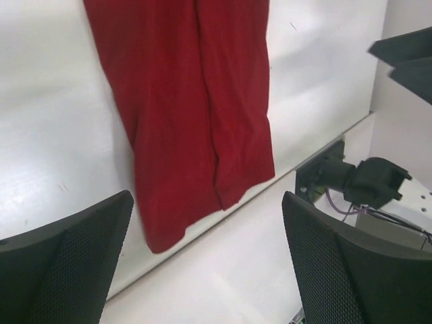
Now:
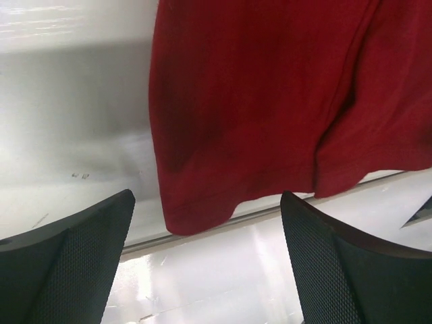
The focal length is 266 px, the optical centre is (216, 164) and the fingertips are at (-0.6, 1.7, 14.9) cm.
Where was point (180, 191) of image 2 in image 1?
[153, 224]
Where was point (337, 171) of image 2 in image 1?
[229, 192]
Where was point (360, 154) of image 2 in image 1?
[236, 181]
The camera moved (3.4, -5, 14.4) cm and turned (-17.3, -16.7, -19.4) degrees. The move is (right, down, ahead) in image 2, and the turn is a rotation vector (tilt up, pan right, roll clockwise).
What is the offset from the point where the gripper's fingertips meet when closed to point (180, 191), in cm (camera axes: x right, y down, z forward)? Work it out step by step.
Same point in image 1: (153, 224)
Lens distortion: small
With the camera's turn undone = (153, 224) rotated by (17.3, 16.7, 19.4) degrees = (229, 133)
Shift in y = 133 - 191 = -58 px
Pixels from centre = 133 - 164 = -31 px
Depth = (focal length * move down - pixels from centre * move ahead) / shift = (266 * (-5) - (-31) * 14.4) / (-58) = (-1330 - (-446.4)) / (-58) = -883.6 / (-58) = 15.2 cm
Right of the camera = (x - centre x) * depth / focal length = (180 - 216) * 15.2 / 266 = -2.1 cm
Down from the camera = (y - centre y) * depth / focal length = (191 - 164) * 15.2 / 266 = 1.5 cm
From the fingertips = (right, down, depth) - fingertips = (-2.1, 1.5, 15.2) - (-0.6, 1.7, 14.9) = (-1.5, -0.2, 0.3) cm
If I closed now, would that point be between the fingertips? yes
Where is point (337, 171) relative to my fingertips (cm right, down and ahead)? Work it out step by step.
Same point in image 1: (229, 192)
Lens distortion: small
With the camera's turn undone = (229, 192) rotated by (17.3, 16.7, 19.4) degrees = (313, 128)
Shift in y = 128 - 171 = -43 px
Pixels from centre = 128 - 164 = -36 px
Depth = (focal length * move down - pixels from centre * move ahead) / shift = (266 * (-5) - (-36) * 14.4) / (-43) = (-1330 - (-518.4)) / (-43) = -811.6 / (-43) = 18.9 cm
Right of the camera = (x - centre x) * depth / focal length = (337 - 216) * 18.9 / 266 = 8.6 cm
Down from the camera = (y - centre y) * depth / focal length = (171 - 164) * 18.9 / 266 = 0.5 cm
From the fingertips = (right, down, depth) - fingertips = (8.6, 0.5, 18.9) - (-0.6, 1.7, 14.9) = (9.2, -1.2, 4.0) cm
If I closed now, would that point be between the fingertips? no
